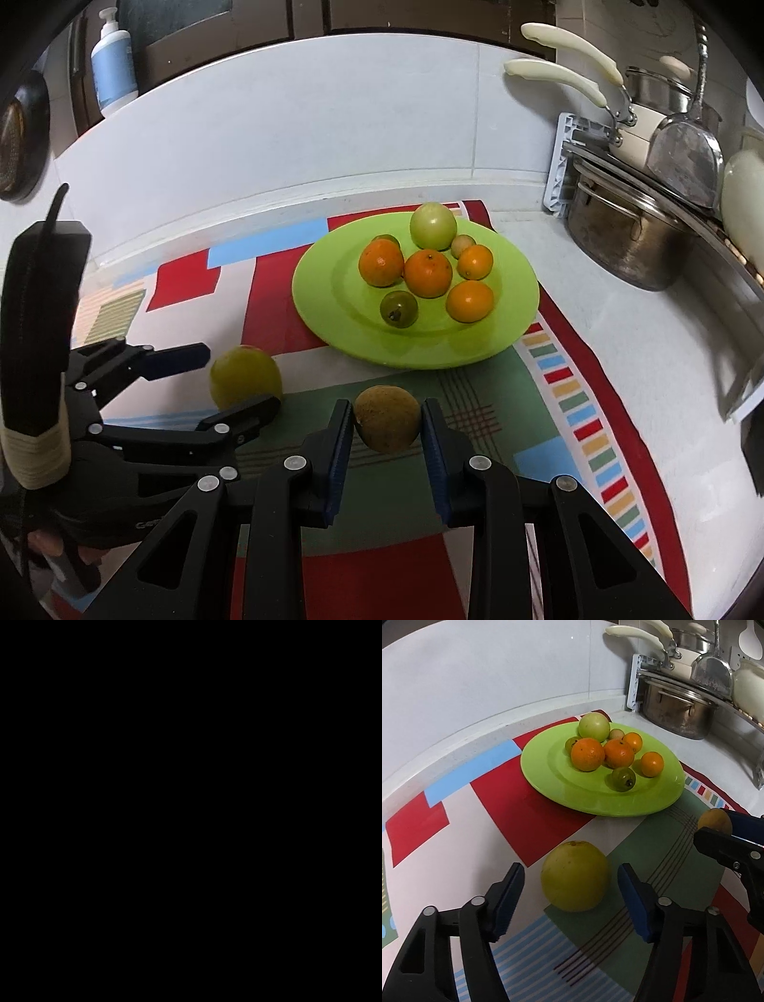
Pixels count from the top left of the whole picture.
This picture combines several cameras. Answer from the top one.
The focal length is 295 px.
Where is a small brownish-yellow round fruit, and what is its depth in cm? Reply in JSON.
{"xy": [388, 417], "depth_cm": 10.4}
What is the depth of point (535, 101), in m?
0.275
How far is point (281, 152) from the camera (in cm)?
28.2
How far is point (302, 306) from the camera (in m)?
0.224
